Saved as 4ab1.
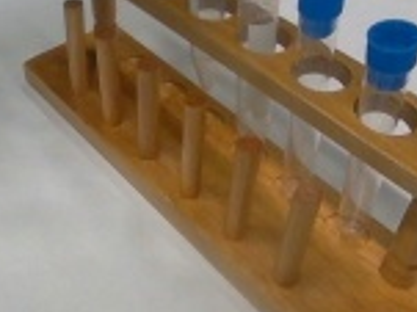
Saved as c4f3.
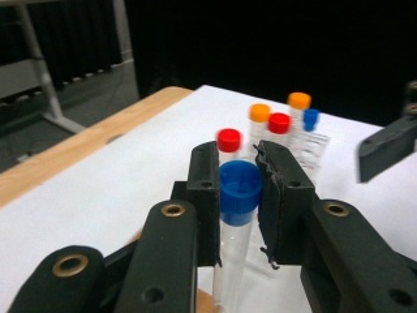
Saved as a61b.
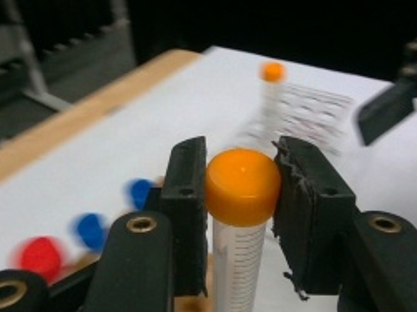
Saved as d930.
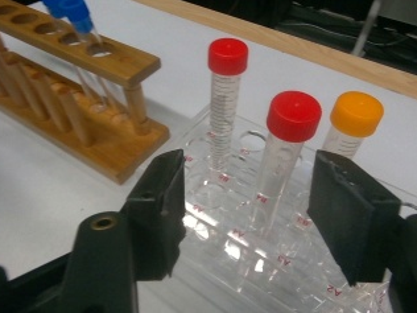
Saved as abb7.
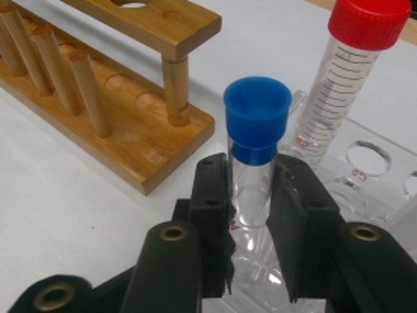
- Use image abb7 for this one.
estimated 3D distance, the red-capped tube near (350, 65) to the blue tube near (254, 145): 5.7 cm
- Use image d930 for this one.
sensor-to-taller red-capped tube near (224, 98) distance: 16.2 cm
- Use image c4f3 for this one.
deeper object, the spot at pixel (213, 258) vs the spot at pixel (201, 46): The spot at pixel (201, 46)
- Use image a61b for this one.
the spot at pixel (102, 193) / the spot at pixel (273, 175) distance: 31.8 cm
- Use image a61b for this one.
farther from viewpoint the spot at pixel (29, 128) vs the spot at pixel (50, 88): The spot at pixel (50, 88)
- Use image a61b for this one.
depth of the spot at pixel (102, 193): 38.2 cm
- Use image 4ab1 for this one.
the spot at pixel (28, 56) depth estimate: 37.3 cm
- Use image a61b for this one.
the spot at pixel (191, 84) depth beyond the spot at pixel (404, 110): 35.7 cm
